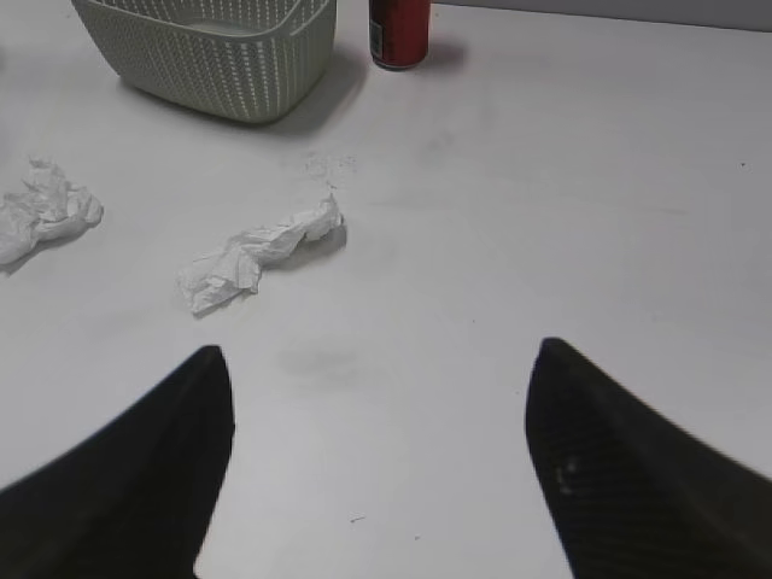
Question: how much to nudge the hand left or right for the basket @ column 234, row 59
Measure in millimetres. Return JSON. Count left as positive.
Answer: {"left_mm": 103}

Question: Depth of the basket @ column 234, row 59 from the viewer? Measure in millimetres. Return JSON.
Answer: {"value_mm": 441}

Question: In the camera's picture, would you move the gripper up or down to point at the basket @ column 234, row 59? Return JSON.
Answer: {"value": "up"}

